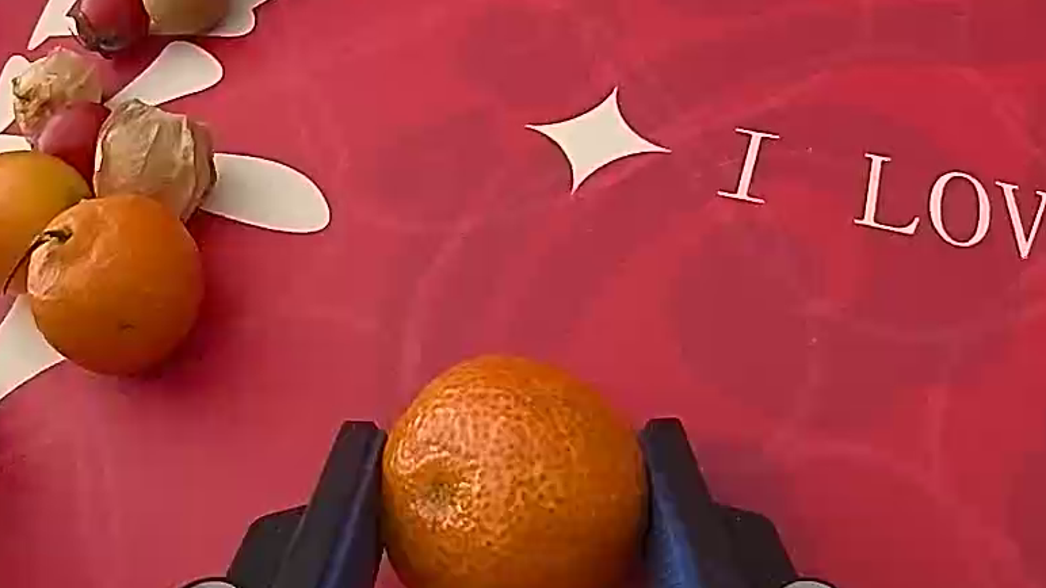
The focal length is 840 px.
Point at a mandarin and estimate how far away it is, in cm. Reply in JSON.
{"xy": [516, 495], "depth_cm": 9.5}
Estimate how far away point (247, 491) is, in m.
0.137
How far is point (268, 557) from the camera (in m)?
0.086
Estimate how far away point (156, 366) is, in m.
0.155
